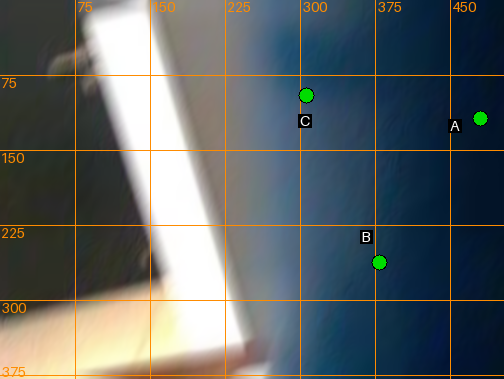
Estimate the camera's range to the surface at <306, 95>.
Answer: The camera is 10.5 cm from the surface at <306, 95>.
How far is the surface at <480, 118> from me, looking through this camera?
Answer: It's about 8.4 cm away.
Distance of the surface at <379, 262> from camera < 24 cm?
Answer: Yes.
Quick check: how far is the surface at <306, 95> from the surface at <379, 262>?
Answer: 2.6 cm or so.
